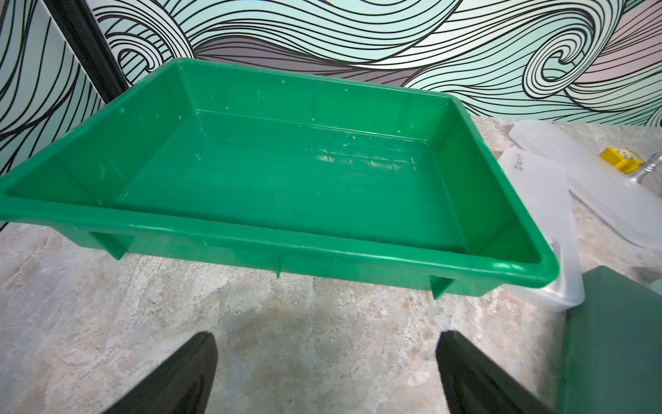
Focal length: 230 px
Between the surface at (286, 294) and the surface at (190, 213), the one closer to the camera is the surface at (286, 294).
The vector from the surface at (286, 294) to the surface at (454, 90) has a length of 44.3 centimetres.
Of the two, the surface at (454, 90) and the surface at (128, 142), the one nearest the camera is the surface at (128, 142).
